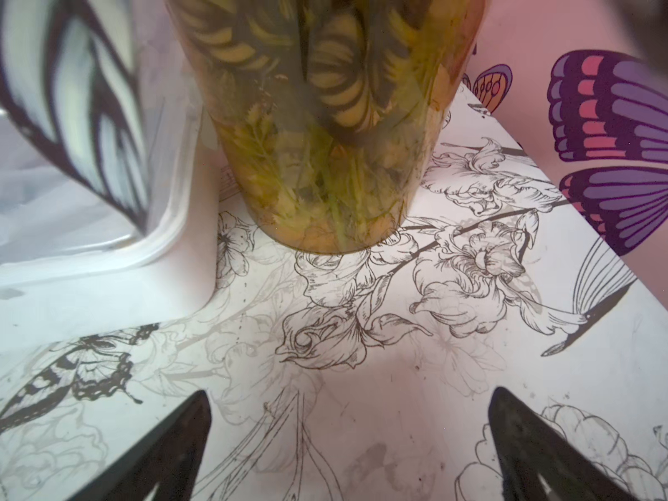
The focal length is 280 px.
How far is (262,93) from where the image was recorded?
118 millimetres

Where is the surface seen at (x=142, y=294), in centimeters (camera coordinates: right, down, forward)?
(-9.6, 2.1, 14.9)

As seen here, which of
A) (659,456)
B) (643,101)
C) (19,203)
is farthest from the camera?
(643,101)

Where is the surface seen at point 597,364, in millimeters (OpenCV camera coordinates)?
(161, 65, 163)

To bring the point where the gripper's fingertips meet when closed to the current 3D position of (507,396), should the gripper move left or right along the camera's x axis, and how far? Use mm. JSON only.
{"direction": "right", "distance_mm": 48}

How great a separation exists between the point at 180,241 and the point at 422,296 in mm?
145

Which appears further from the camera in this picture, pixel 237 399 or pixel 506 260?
pixel 506 260

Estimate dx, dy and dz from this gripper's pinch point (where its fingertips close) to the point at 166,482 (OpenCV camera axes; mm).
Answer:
(-53, 12, -12)

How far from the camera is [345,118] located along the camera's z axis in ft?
0.41

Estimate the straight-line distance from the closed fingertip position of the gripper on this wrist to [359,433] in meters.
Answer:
0.06

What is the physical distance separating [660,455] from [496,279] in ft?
0.37

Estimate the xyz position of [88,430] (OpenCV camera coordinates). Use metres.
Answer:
(-0.120, 0.082, 0.146)

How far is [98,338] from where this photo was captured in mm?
170

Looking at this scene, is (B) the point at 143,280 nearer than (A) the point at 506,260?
Yes

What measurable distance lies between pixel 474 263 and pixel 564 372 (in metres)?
0.08

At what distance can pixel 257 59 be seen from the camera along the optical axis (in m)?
0.11

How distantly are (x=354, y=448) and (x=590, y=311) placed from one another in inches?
6.97

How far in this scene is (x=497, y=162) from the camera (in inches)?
10.43

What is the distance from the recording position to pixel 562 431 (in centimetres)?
14.5

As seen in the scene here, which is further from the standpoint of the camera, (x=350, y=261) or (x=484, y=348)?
(x=350, y=261)

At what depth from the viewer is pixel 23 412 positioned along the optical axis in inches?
5.90

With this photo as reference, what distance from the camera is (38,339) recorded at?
0.541 feet

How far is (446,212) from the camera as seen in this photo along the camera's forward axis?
0.745 ft

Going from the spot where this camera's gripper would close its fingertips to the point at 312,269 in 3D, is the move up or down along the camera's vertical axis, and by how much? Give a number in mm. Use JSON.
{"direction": "up", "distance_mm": 37}

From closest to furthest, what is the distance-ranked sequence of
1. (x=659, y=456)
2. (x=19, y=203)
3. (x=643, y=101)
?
(x=19, y=203)
(x=659, y=456)
(x=643, y=101)

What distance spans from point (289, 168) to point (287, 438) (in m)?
0.13

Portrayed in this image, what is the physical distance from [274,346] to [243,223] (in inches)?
3.65
